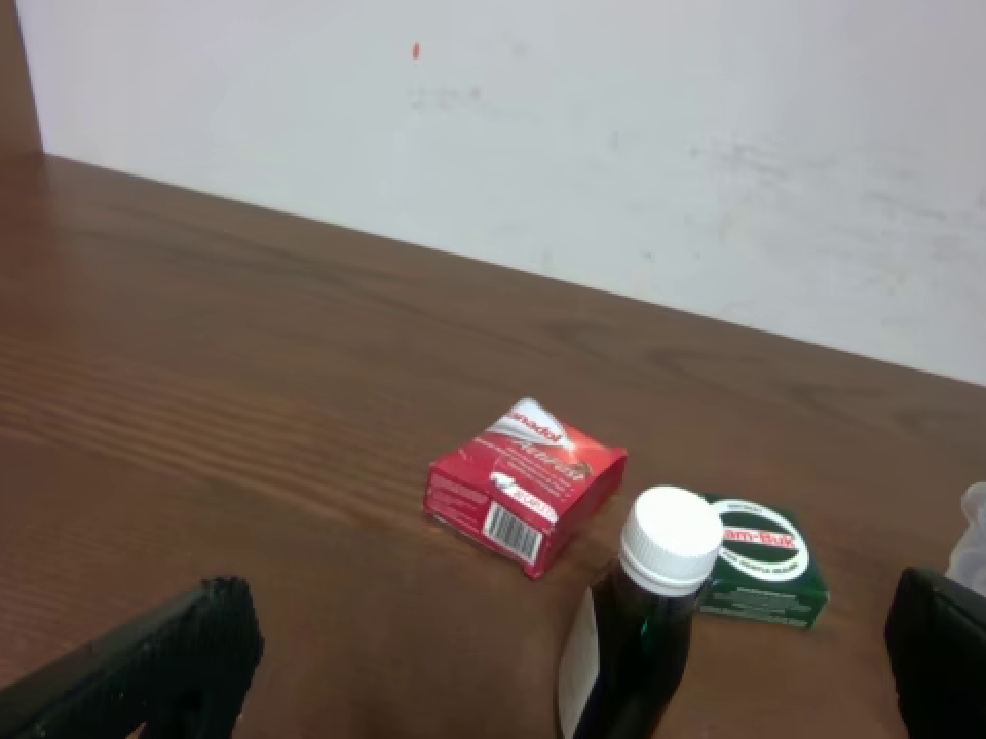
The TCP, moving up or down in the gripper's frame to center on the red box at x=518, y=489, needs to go 11.7 centimeters down.
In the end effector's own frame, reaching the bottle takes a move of 2.3 centimeters right, 10.1 centimeters down and 8.4 centimeters forward.
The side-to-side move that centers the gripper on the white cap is 3.5 centimeters right.
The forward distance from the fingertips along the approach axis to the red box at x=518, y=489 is 18.8 centimeters.
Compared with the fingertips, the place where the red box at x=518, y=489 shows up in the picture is higher.
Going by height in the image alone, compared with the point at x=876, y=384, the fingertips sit lower.
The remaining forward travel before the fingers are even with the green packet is 16.7 centimeters.
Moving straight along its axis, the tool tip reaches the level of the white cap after 9.1 centimeters.
